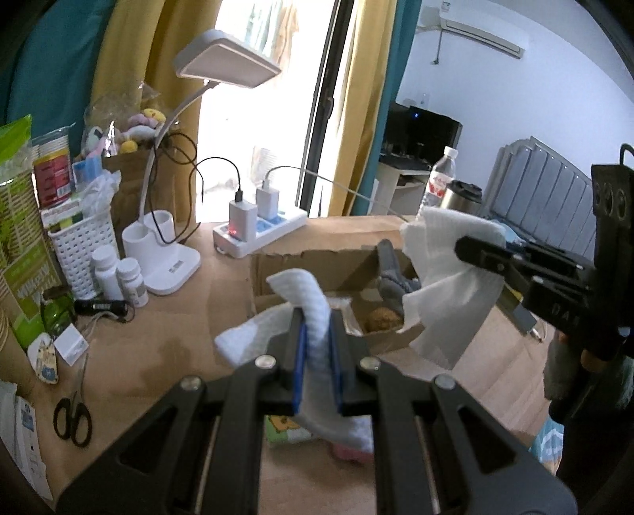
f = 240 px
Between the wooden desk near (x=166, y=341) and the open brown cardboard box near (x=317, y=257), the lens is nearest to the wooden desk.
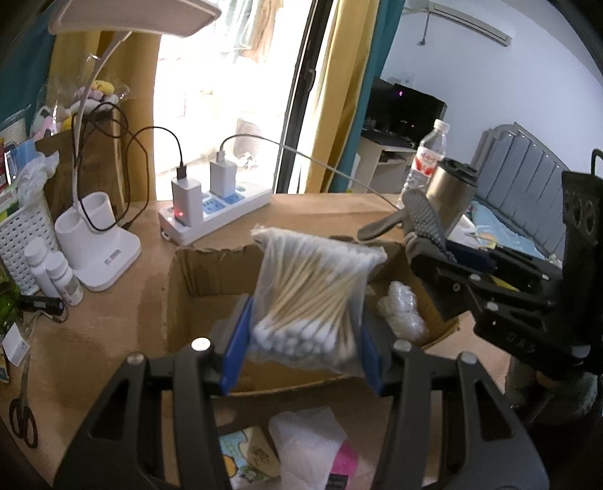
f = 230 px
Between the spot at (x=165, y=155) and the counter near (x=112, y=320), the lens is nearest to the counter near (x=112, y=320).
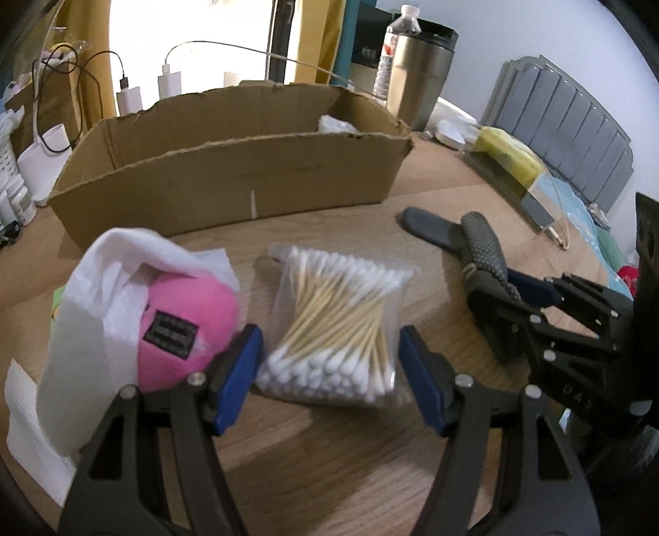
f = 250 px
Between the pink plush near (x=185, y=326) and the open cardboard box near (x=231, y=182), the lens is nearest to the pink plush.
